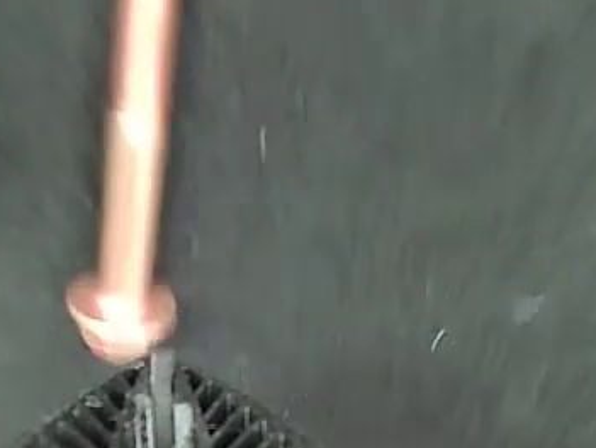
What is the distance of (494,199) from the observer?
5.36 inches

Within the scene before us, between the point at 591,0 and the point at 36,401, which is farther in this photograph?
the point at 36,401

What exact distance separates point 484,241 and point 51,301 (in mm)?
83

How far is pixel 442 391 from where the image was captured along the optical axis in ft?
0.524

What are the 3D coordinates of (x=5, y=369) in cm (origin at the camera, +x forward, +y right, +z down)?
(15.8, -6.2, 3.1)

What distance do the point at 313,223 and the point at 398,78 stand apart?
0.030m

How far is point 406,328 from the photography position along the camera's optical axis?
0.496 feet

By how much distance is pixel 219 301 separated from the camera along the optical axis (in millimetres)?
148

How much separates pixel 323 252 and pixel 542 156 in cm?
4.0

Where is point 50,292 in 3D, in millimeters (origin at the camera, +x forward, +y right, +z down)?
(147, -48, 13)

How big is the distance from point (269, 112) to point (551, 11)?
4.5 cm

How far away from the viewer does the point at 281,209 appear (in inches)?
5.44

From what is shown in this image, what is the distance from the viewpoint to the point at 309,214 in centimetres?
13.8

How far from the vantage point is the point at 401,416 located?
164 mm

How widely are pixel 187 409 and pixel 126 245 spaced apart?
0.032 meters

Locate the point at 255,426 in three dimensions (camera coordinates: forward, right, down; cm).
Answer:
(10.9, -0.6, 2.9)

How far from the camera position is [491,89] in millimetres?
126

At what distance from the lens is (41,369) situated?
6.22 inches
